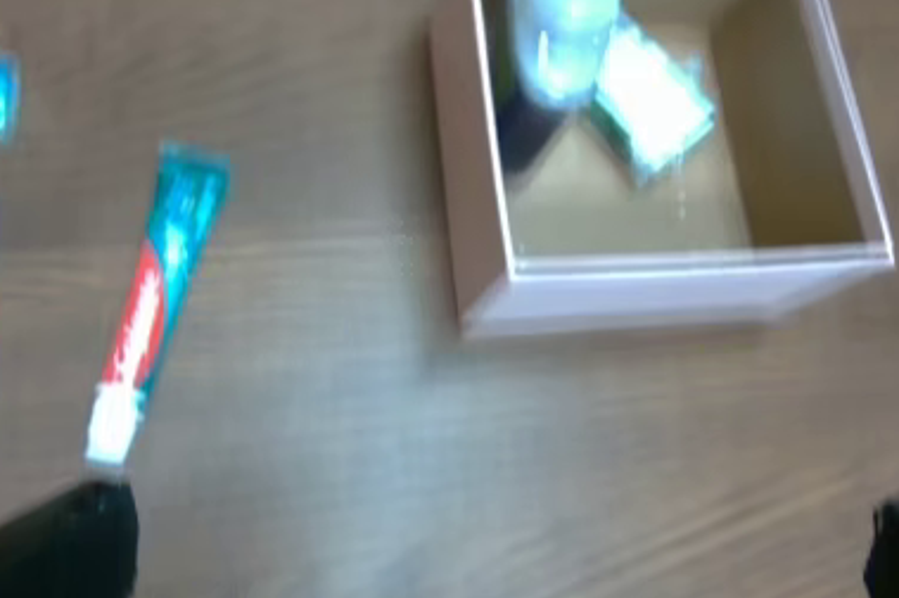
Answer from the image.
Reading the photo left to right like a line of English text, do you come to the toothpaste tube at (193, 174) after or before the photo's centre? Before
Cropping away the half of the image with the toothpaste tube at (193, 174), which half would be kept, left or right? Right
